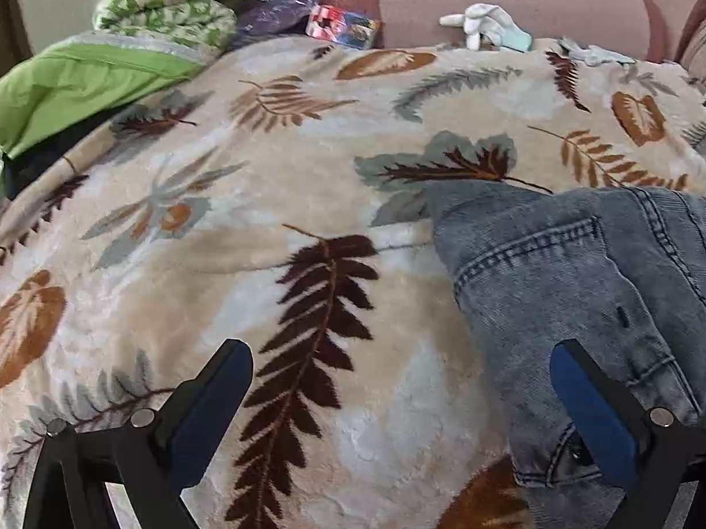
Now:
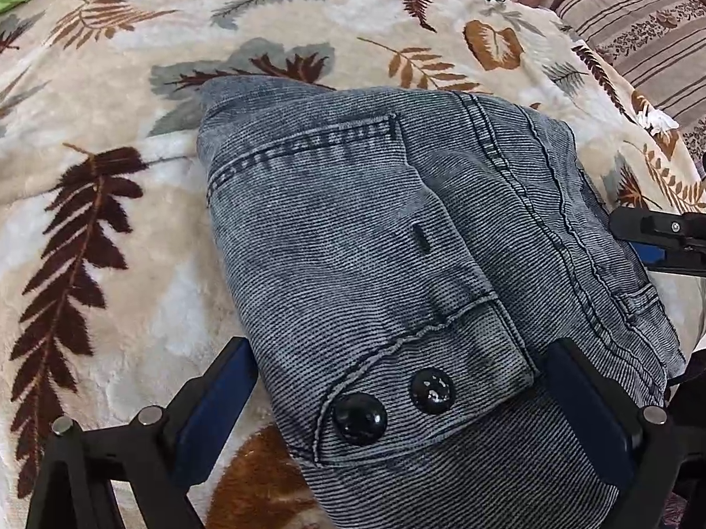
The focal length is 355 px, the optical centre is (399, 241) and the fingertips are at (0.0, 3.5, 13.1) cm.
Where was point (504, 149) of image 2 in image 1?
[672, 236]
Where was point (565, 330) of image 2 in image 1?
out of view
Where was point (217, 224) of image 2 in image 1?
[472, 308]
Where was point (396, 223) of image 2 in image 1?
[604, 306]
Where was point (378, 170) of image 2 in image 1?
[588, 264]
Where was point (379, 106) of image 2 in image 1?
[582, 210]
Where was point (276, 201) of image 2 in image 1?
[520, 291]
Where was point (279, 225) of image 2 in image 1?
[524, 311]
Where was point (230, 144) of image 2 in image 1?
[474, 244]
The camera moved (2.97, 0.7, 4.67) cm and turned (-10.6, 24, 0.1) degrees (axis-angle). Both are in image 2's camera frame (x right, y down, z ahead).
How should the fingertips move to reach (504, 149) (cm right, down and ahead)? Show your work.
Match in image 1: (672, 236)
Lens distortion: too large to triangulate
Estimated depth ≈ 16.5 cm
Right of the camera ≈ 5.2 cm
Down from the camera ≈ -4.5 cm
Offset = (right, down, depth) - fingertips = (5.2, -4.5, 16.5) - (0.0, 3.5, 13.1) = (5.2, -8.0, 3.4) cm
If I closed now, would that point be between the fingertips? no
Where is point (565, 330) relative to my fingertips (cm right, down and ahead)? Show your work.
Match in image 1: out of view, so can't triangulate
Estimated depth ≈ 11.9 cm
Right of the camera ≈ 6.2 cm
Down from the camera ≈ 3.3 cm
Offset = (right, down, depth) - fingertips = (6.2, 3.3, 11.9) - (0.0, 3.5, 13.1) = (6.2, -0.2, -1.2) cm
If I closed now, would that point be between the fingertips? no
